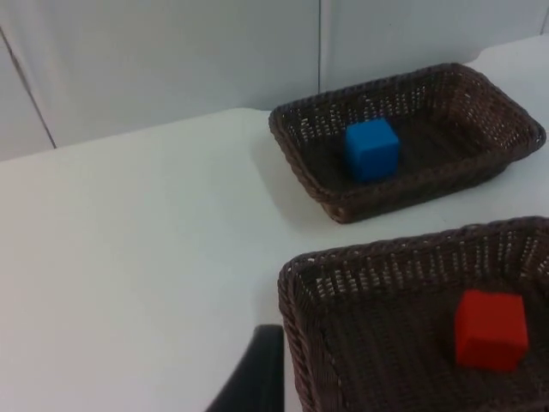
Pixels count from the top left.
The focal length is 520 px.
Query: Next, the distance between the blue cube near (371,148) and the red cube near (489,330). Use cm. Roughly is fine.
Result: Best guess: 25 centimeters.
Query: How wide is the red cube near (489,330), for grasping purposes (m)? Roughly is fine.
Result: I'd put it at 0.06 meters.
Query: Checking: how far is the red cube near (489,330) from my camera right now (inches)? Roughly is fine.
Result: The camera is 17 inches from the red cube near (489,330).
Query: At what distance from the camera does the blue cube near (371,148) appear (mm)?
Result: 604 millimeters.
